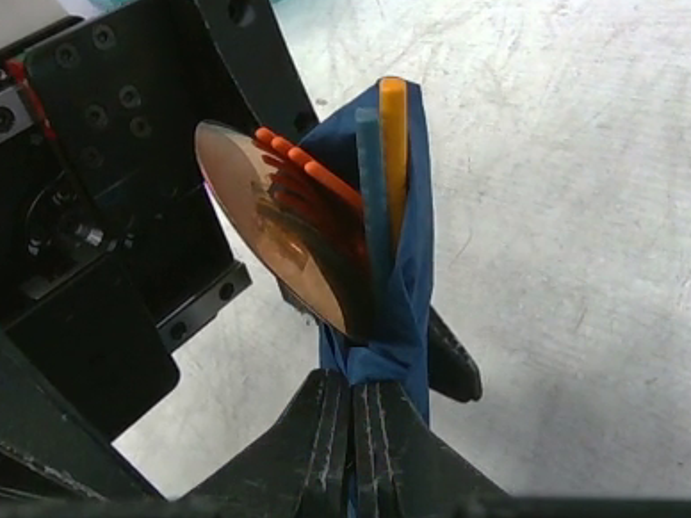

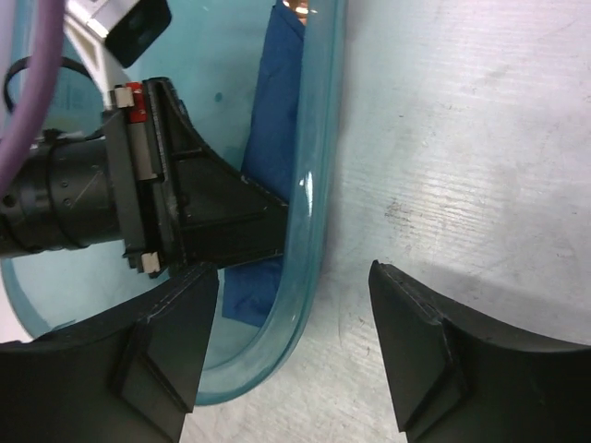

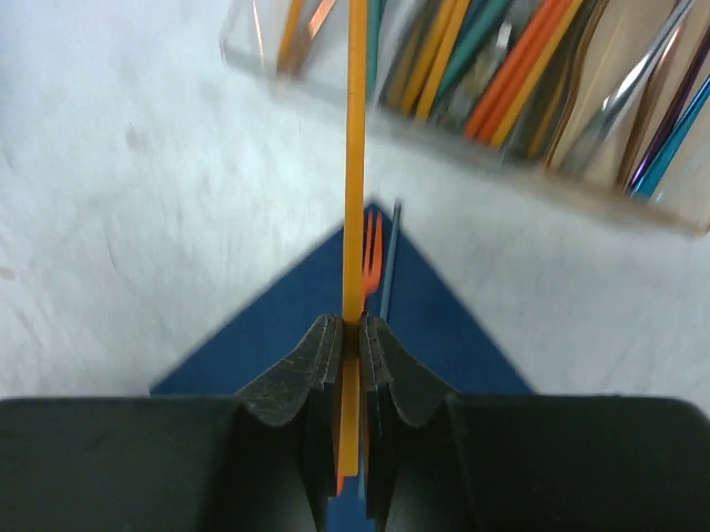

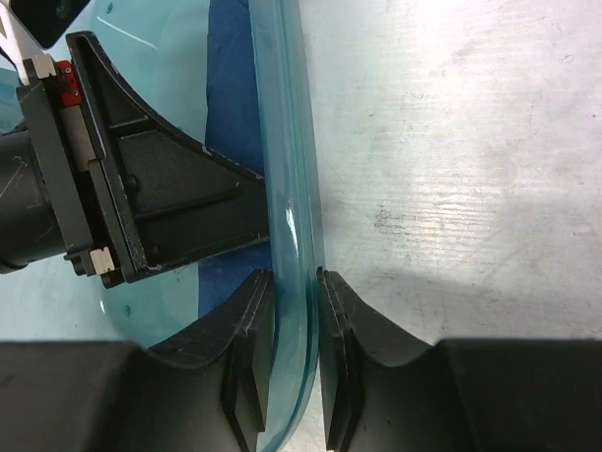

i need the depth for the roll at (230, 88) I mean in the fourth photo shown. 9.2 inches
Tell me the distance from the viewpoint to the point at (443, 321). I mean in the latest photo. 7.3 inches
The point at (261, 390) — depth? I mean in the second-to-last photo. 3.2 inches
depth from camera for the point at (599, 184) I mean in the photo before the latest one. 9.7 inches
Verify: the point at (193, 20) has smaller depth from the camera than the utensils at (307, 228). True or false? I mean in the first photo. false
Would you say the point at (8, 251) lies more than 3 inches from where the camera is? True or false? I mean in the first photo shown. true
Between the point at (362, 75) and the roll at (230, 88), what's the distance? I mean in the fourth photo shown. 3.2 inches
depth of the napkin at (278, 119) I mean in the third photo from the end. 8.5 inches
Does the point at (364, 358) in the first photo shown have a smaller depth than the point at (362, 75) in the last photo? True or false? true
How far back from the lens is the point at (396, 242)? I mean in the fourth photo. 7.7 inches
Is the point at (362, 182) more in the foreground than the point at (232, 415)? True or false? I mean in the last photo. false
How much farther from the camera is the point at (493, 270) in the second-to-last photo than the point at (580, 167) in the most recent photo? 4.0 inches
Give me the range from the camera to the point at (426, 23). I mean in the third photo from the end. 8.1 inches
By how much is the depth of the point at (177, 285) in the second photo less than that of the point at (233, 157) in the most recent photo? 4.6 inches
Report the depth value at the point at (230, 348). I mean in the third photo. 11.1 inches
